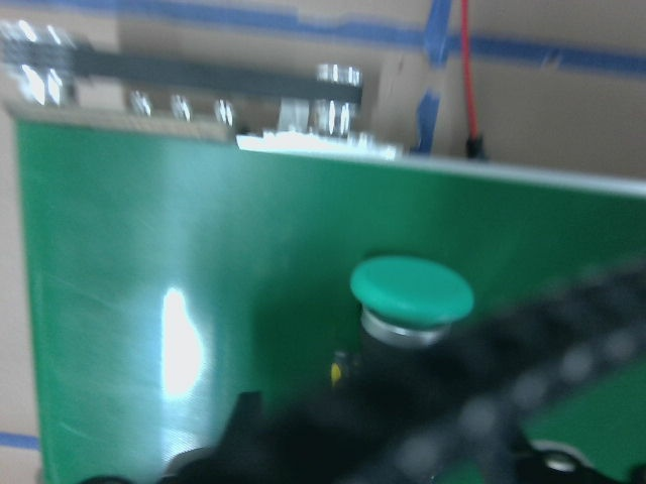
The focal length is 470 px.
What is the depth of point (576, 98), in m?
0.22
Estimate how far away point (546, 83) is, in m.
0.21
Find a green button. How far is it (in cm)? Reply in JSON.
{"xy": [414, 291], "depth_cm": 15.9}
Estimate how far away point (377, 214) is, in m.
0.16
